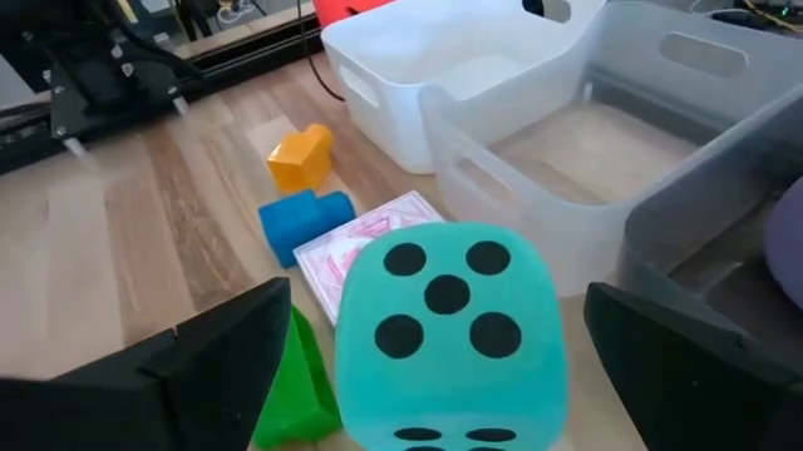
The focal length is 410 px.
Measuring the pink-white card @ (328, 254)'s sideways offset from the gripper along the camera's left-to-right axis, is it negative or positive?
negative
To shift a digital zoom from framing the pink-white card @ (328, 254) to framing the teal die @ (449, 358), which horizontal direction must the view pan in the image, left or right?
right
